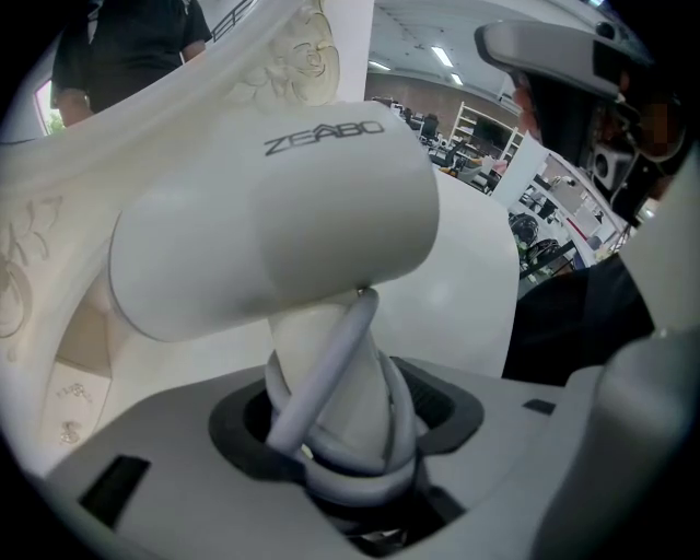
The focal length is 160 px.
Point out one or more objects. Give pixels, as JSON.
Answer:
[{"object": "cord", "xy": [327, 368]}]

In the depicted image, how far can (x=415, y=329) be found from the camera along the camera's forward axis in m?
0.126

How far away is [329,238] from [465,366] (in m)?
0.145

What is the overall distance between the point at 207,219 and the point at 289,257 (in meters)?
0.030

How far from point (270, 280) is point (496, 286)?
22.6 cm

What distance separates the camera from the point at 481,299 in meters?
0.145

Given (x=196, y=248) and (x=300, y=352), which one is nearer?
(x=196, y=248)

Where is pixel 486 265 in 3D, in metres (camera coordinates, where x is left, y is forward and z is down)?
(-0.176, 0.173, -0.017)

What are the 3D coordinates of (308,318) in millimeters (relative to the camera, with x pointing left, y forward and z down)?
(17, 68, 17)

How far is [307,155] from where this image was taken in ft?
0.142

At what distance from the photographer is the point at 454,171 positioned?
166.4 centimetres

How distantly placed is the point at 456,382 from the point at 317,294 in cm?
7.9

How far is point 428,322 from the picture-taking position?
13.0cm

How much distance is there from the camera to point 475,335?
0.405 ft

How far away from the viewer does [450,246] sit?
0.606 feet

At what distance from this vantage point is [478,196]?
0.291m

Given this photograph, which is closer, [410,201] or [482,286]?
[410,201]

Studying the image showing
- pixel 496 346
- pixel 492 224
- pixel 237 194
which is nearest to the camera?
pixel 237 194
